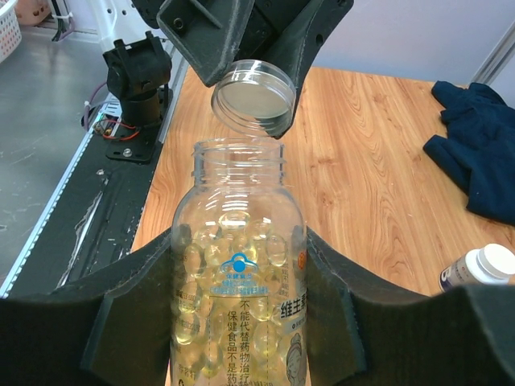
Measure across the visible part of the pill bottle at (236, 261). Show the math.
Physical size: about 4.5 cm
Edge pixels: (173, 261), (305, 261)
Size in the image = 305 - 173 = 132 px
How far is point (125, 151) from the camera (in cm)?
50.0
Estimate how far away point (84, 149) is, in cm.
49.8
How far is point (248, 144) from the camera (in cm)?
10.7
